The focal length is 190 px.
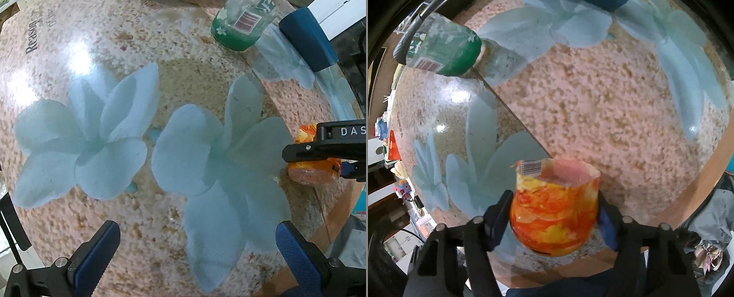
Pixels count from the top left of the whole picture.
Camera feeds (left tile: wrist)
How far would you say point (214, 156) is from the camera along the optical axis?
185mm

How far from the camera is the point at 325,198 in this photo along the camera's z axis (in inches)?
8.28

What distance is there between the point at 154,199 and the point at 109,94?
0.11m

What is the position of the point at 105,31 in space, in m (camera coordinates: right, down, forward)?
(-0.103, -0.153, 0.191)

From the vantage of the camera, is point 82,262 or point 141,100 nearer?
point 82,262

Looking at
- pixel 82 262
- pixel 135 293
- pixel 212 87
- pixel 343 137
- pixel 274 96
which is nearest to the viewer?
pixel 82 262

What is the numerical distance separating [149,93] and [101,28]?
12.7cm

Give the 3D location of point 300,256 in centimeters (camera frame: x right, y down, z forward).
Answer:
(5.7, 5.2, 6.6)

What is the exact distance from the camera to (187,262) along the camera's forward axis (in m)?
0.15

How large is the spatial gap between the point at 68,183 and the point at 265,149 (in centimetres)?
21.0

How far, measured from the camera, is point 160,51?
0.20 metres

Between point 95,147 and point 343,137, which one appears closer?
point 343,137

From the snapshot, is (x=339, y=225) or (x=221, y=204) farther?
(x=339, y=225)

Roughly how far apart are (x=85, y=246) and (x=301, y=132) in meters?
0.22

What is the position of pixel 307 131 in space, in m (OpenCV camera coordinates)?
(0.136, -0.023, 0.172)

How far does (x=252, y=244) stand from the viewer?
0.568ft

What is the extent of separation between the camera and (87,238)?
0.14 m

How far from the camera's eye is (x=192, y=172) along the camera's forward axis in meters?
0.18

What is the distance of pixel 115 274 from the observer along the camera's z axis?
0.454 ft

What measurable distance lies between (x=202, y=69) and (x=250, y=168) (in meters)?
0.13

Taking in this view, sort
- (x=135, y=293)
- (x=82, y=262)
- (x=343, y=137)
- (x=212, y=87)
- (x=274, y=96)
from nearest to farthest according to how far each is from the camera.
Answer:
(x=82, y=262), (x=343, y=137), (x=135, y=293), (x=212, y=87), (x=274, y=96)

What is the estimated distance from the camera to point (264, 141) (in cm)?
20.3

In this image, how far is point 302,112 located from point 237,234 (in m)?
0.20
